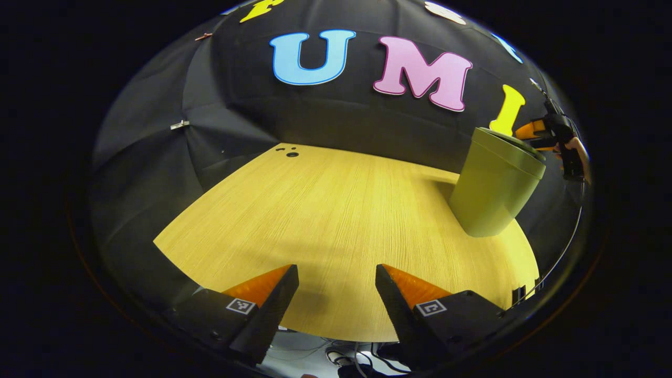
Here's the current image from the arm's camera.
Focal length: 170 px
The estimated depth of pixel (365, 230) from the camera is 364 mm.
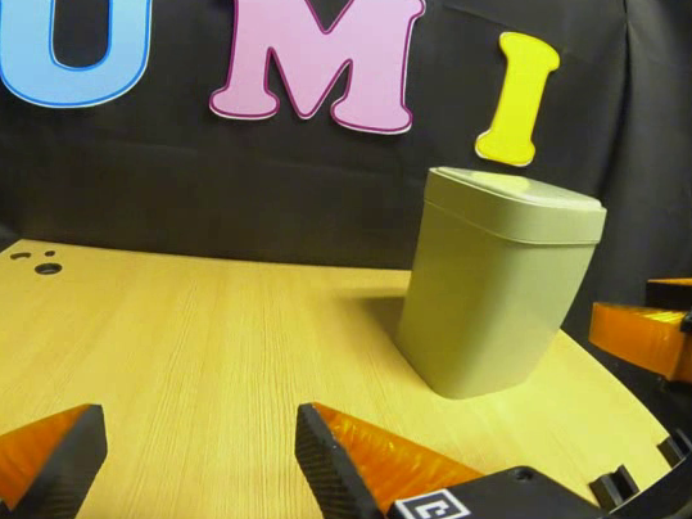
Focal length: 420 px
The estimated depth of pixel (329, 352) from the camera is 575 mm.
